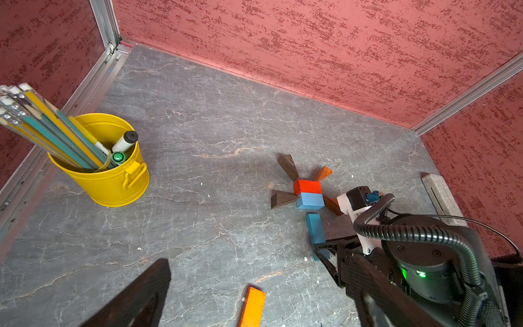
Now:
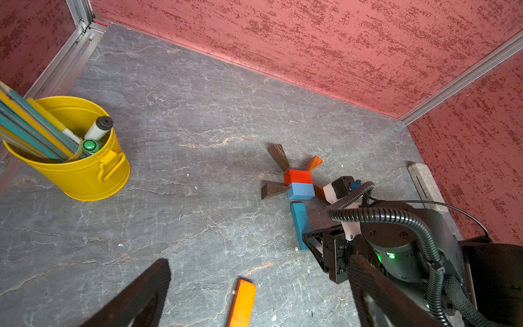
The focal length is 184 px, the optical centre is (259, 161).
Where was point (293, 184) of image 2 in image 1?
[303, 194]
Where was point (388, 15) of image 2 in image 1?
[397, 28]
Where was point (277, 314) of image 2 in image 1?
[286, 324]
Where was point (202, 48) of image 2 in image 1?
[216, 64]
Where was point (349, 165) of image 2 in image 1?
[359, 176]
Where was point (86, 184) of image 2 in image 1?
[112, 191]
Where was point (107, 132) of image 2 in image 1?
[132, 144]
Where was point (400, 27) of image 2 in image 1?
[409, 40]
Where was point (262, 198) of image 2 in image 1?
[272, 207]
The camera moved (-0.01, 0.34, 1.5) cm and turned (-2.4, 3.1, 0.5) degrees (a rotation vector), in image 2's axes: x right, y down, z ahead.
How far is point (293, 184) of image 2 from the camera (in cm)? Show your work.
Match in image 1: (303, 194)
Lens distortion: small
With the camera's turn undone = (303, 194) rotated by (2.4, -3.1, -0.5) degrees = (293, 185)
Shift in y = 185 - 184 = 1 px, too small to triangulate
Estimated depth ≈ 41.2 cm
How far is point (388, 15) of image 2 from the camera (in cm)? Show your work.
Match in image 1: (397, 28)
Lens distortion: small, but non-square pixels can throw off triangulation
Estimated depth ≈ 49.9 cm
